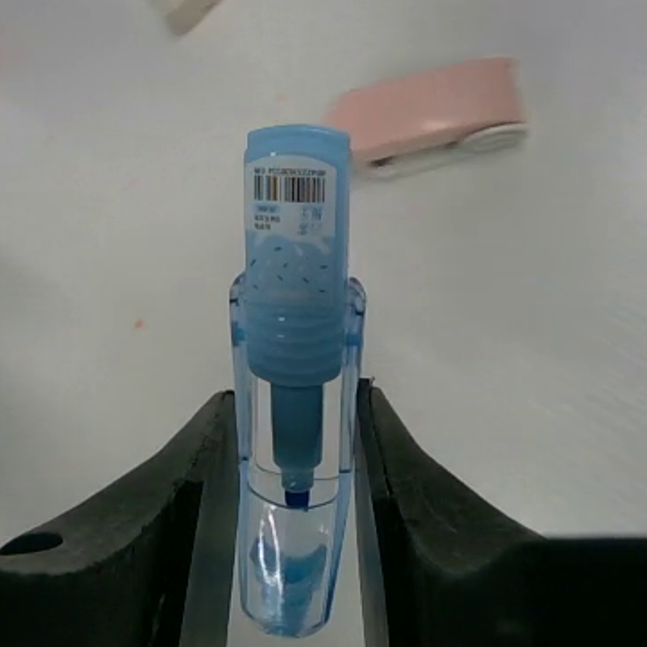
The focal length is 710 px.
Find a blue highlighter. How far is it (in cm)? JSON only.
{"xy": [294, 301], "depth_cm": 13.2}
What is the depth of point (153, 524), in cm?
7.9
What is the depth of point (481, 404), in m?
0.262
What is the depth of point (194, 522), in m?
0.086
